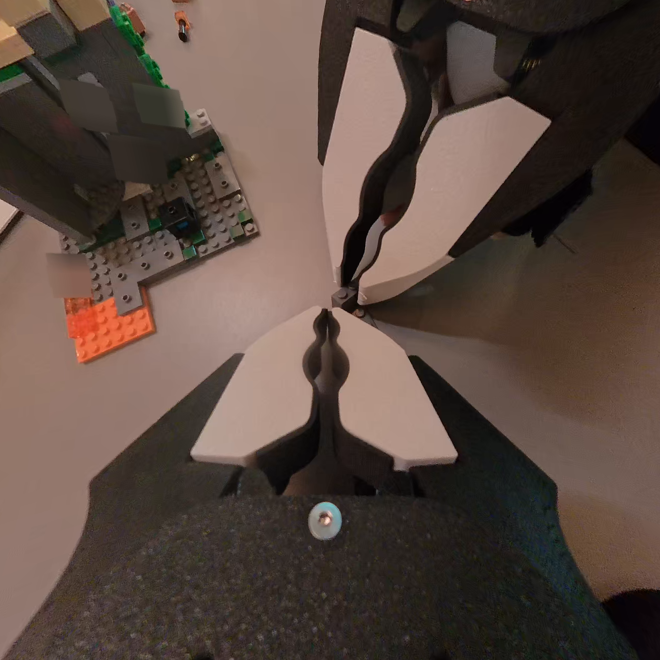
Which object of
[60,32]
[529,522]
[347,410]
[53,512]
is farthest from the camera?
[53,512]

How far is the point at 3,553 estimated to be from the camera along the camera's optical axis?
14.5cm

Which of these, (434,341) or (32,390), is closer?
(434,341)

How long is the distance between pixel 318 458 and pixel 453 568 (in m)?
0.101

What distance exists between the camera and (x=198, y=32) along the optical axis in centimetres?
23.2

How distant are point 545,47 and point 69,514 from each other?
10.38 inches

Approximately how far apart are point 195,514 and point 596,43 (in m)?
0.122

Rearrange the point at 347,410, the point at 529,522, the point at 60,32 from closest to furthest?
the point at 529,522, the point at 347,410, the point at 60,32

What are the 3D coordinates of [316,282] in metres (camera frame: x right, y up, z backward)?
(-0.008, 0.028, -0.162)

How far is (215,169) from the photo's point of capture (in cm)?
18.3

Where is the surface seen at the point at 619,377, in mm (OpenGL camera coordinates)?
(135, -22, -129)

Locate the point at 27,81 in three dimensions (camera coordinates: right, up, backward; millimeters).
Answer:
(-144, 119, -132)

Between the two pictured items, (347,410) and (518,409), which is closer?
(347,410)

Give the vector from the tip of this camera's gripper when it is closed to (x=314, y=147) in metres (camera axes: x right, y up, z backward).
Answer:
(-0.009, 0.113, -0.043)

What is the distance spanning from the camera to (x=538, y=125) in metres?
0.068

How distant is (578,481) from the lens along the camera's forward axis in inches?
4.78

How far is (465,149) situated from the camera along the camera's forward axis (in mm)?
79

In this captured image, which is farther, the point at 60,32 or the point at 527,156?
the point at 60,32

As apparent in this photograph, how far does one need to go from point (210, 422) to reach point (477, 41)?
0.127 m

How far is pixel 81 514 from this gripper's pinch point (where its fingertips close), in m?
0.167

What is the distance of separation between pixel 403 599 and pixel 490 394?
0.382 feet

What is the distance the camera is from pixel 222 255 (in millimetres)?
175

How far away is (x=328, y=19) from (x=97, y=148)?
0.527 feet

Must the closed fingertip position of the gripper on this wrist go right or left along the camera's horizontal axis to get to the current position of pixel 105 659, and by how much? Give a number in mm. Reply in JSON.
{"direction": "left", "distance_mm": 27}

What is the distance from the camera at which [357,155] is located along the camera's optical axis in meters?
0.102

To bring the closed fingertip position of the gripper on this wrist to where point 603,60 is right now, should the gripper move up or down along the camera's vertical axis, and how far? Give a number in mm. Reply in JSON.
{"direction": "up", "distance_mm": 47}

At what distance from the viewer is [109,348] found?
165mm
